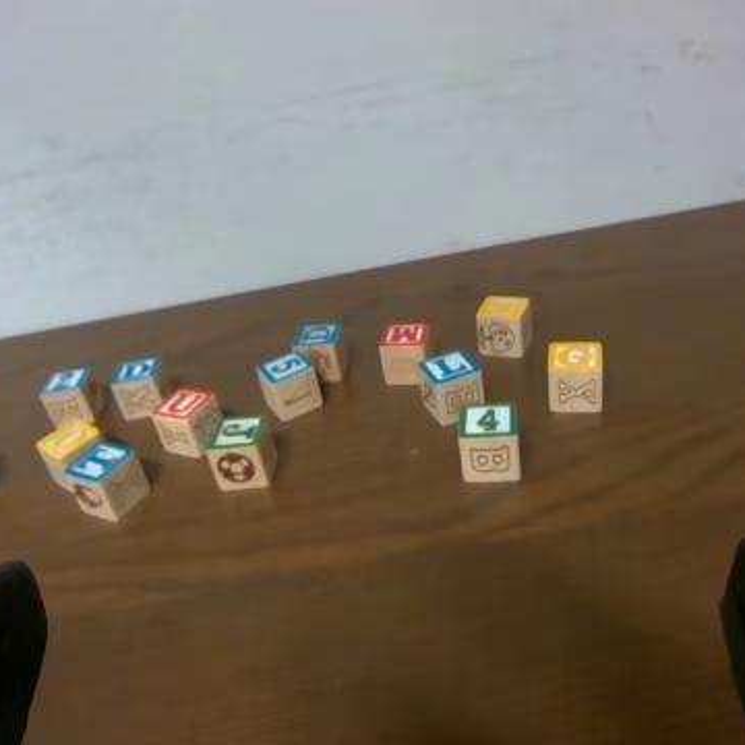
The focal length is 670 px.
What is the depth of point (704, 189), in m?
0.604
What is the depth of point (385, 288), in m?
0.578
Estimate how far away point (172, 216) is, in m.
0.584
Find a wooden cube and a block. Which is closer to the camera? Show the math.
Wooden cube: pixel (508, 311), depth ≈ 44.6 cm
Block: pixel (572, 354), depth ≈ 38.6 cm
Depths: 38.6 < 44.6
Closer: block
